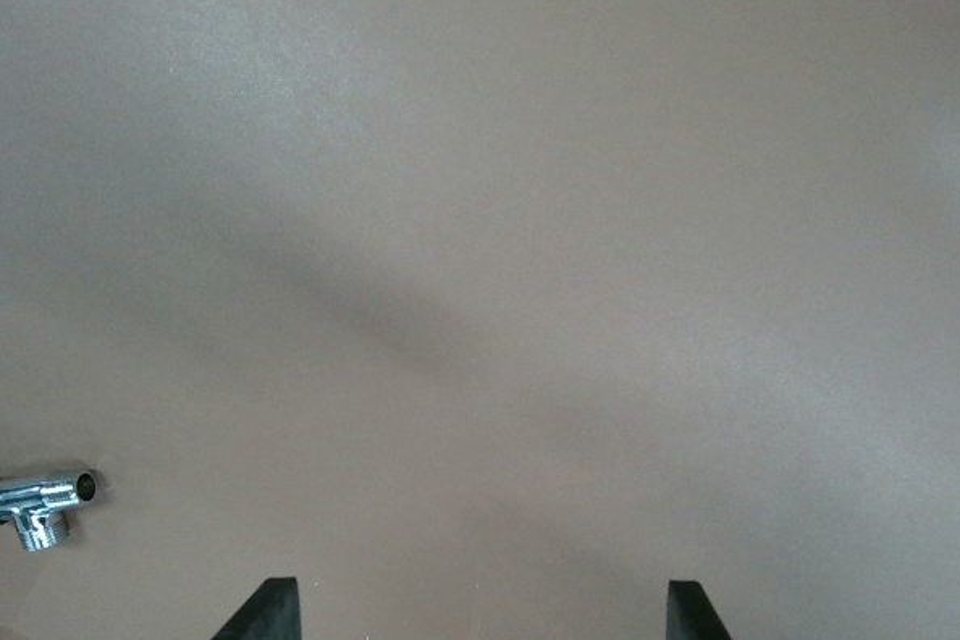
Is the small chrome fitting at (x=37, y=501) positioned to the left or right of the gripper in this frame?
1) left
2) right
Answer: 1
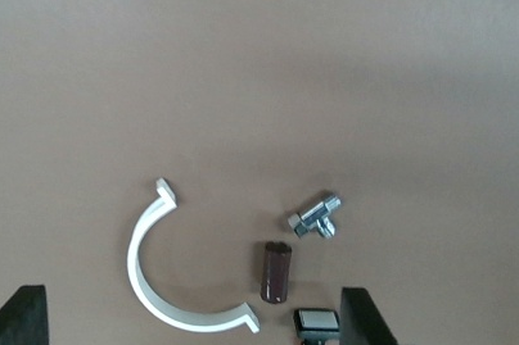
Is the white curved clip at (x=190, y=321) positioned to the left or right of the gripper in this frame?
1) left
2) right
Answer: 1
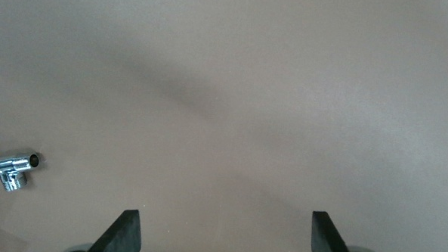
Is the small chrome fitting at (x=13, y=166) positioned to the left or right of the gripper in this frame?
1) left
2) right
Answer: 1
